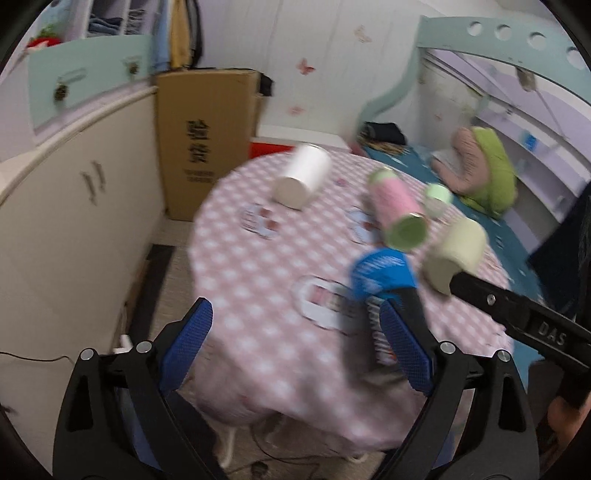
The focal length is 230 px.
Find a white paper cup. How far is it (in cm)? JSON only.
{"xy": [300, 182], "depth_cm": 28.3}
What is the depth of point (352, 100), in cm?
144.7
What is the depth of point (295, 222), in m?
0.298
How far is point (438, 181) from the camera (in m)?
1.330
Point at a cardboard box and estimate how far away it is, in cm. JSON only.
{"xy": [206, 109], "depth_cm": 80.0}
